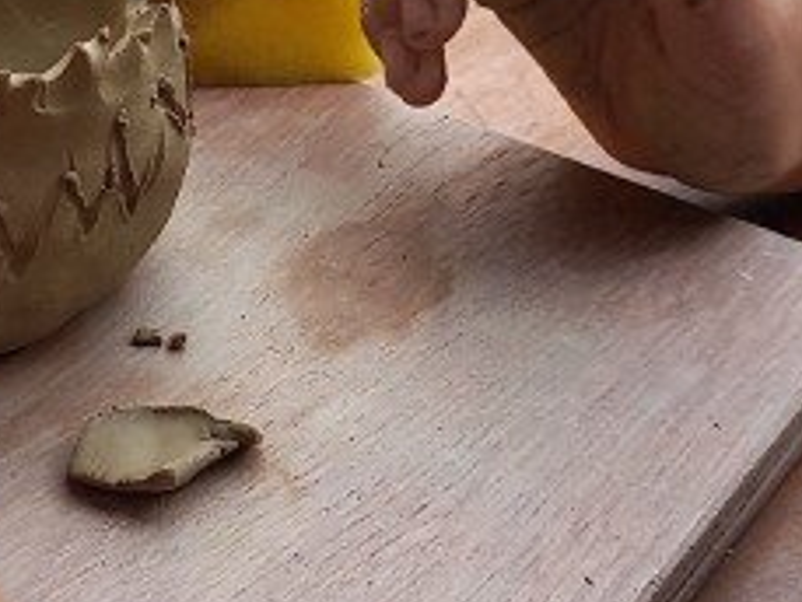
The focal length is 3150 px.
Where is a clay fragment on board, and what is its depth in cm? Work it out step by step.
Pixel: (155, 446)
Opposite edges: (71, 460), (260, 435)
Size in the image = sqrt((260 - 71)^2 + (460 - 435)^2) = 191 px
True size: about 4.0 cm
Distance from the camera = focal length * true size / size in the image = 3150 * 4.0 / 191 = 66.0 cm
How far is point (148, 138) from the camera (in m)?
0.685
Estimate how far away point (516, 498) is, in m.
0.659
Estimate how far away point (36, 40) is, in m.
0.750
